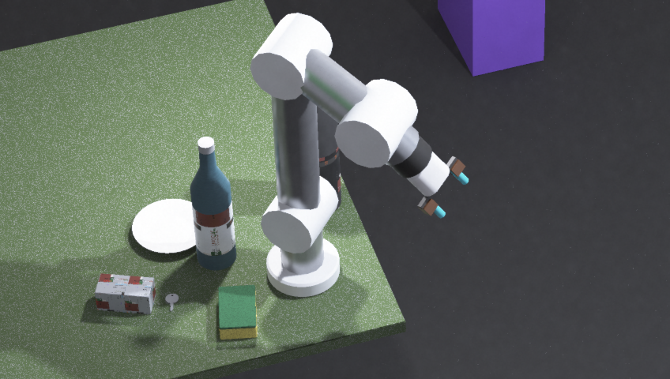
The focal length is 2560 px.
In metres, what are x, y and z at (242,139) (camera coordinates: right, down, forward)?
(-0.187, -0.101, 5.160)

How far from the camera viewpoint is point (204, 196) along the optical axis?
4.77m

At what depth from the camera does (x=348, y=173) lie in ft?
19.84

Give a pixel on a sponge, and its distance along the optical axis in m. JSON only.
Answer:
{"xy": [237, 312], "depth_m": 4.771}

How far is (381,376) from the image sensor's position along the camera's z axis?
5.59 m

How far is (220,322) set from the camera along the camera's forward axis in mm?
4754

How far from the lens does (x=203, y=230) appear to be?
4.83 metres

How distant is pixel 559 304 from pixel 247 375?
720 millimetres

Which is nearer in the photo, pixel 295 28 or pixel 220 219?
pixel 295 28

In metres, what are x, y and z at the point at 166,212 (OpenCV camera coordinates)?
(-0.330, 0.046, 5.004)

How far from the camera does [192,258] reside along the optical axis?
4.92 m

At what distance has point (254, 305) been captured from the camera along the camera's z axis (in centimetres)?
478.1

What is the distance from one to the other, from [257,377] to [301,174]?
41.20 inches

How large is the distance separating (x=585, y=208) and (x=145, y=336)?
150.3cm

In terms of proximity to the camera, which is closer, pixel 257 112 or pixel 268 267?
pixel 268 267

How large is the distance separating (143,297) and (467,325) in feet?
3.65

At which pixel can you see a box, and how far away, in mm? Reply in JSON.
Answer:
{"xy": [125, 294], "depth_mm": 4795}

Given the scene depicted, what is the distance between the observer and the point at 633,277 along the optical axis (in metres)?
5.77

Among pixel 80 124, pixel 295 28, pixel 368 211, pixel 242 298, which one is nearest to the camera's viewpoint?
pixel 295 28
